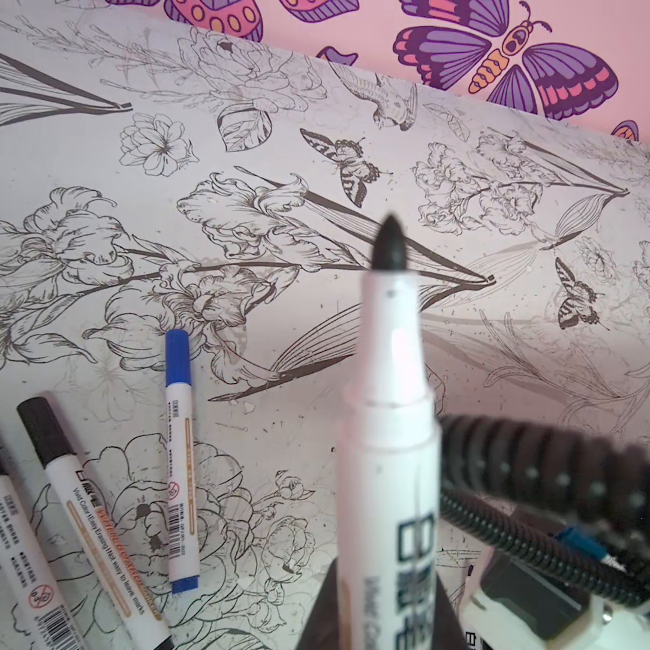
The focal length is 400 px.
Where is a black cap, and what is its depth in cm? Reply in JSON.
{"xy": [50, 441], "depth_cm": 20.5}
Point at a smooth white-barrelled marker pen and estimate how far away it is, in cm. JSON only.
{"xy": [177, 361], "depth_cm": 24.3}
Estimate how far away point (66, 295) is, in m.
0.249
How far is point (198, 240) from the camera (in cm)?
29.7
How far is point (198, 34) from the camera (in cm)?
39.9
